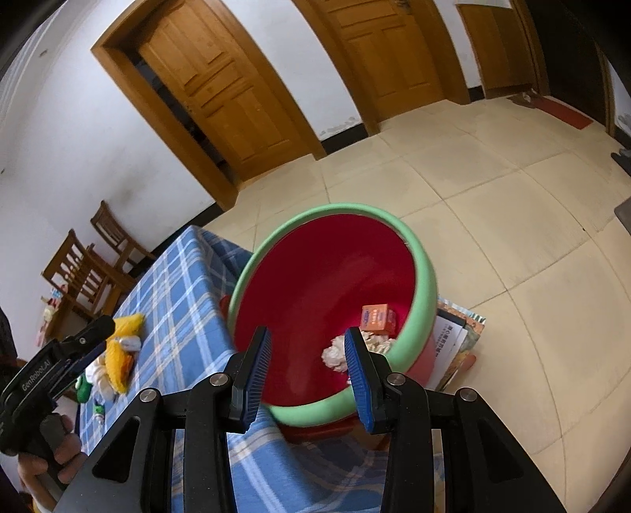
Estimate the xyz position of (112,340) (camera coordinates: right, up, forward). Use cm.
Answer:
(-30.5, -10.8, 27.2)

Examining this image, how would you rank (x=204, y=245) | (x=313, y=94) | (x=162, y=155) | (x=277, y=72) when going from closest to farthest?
(x=204, y=245)
(x=277, y=72)
(x=313, y=94)
(x=162, y=155)

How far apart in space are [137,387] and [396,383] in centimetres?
35.1

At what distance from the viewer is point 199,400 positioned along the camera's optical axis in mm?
64

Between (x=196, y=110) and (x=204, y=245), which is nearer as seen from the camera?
(x=204, y=245)

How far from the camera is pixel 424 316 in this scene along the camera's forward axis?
160mm

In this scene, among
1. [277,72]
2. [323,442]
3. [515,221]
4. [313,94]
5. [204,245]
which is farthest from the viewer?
[313,94]

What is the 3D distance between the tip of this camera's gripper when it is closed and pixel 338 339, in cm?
30.9

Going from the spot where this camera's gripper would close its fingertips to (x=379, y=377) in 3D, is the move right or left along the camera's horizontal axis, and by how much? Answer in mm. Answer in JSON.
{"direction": "right", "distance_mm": 24}

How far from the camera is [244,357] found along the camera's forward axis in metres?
0.092

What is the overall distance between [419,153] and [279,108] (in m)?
1.113

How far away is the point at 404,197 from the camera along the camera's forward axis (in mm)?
1038

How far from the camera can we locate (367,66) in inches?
52.95

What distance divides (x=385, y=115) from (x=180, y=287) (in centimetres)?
202.4

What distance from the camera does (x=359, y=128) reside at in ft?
5.086

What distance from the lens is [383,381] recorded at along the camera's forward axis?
7.5 cm

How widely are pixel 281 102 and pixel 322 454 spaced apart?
1870 mm

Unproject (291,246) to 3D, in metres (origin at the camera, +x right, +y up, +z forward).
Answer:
(-0.026, 0.033, 0.336)

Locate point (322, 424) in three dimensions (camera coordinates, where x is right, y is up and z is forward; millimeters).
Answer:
(9, -111, 151)

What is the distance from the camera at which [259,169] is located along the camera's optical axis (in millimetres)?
2074

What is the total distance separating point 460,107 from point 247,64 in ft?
5.484

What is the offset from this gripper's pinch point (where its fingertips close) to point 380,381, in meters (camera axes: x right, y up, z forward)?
(0.023, -0.002, -0.053)

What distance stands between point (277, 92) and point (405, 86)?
1.044 m

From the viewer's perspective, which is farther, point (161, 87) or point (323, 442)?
point (161, 87)

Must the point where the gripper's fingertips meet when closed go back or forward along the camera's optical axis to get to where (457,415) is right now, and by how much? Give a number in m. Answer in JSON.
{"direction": "back", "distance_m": 0.073}

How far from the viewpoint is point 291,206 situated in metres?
1.473
